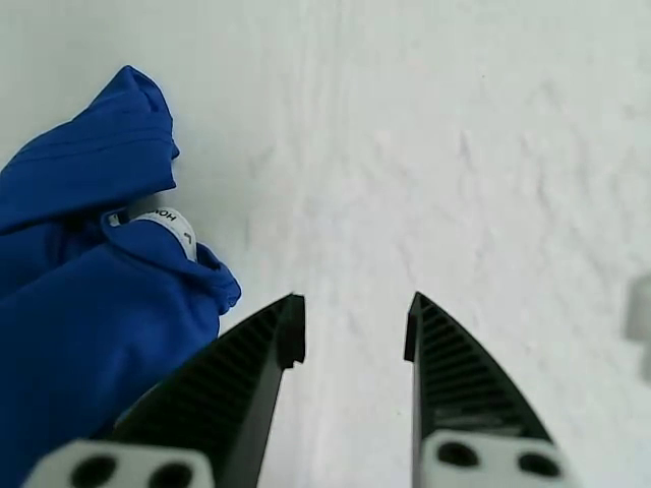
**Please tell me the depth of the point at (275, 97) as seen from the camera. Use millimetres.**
roughly 229 millimetres

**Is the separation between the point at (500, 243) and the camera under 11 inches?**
yep

